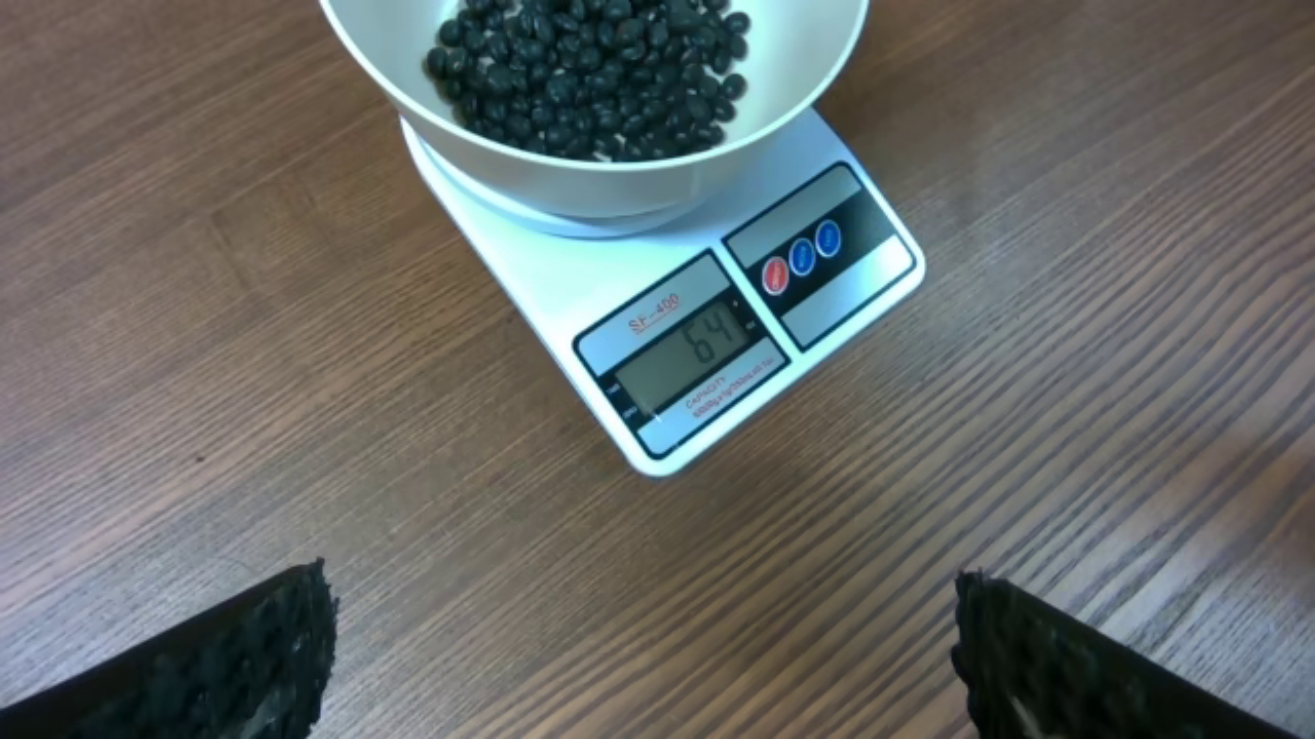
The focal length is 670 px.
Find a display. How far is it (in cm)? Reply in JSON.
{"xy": [701, 345], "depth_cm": 25.6}
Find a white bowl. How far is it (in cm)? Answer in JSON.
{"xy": [806, 31], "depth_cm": 22.9}
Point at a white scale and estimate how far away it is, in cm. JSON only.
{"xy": [687, 304], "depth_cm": 25.8}
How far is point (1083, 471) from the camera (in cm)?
28.3
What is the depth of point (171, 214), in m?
0.265
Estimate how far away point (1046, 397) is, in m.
0.289
